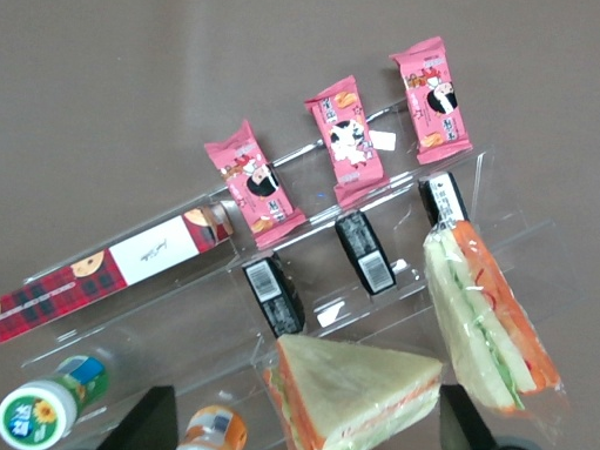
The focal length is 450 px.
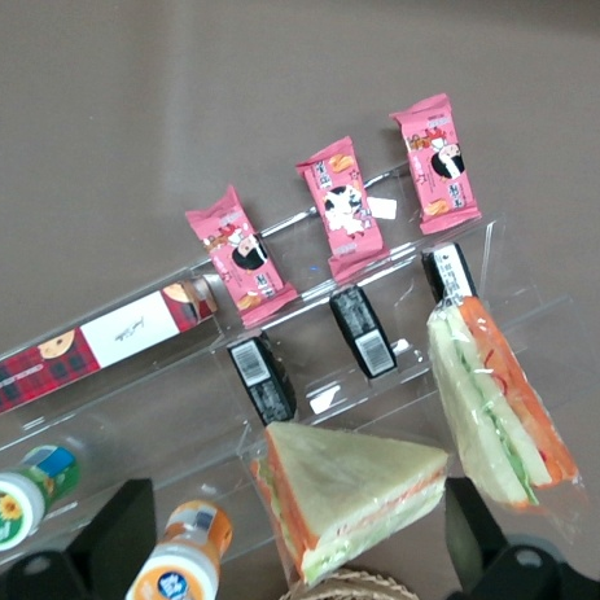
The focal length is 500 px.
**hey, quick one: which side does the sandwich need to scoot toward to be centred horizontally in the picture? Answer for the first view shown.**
Left.

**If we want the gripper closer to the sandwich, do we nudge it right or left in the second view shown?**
Right.

